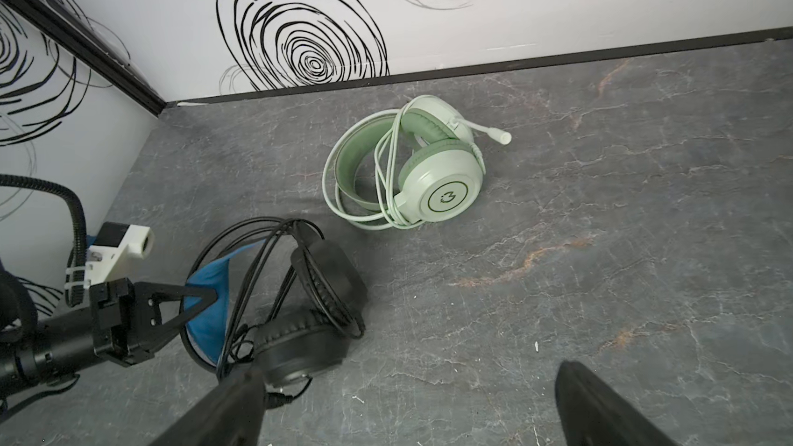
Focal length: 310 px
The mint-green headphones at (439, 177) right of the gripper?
yes

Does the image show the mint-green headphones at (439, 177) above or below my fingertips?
above

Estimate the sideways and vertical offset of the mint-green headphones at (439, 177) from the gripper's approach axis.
3.7 centimetres to the right, 4.6 centimetres down

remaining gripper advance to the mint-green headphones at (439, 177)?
25.5 centimetres

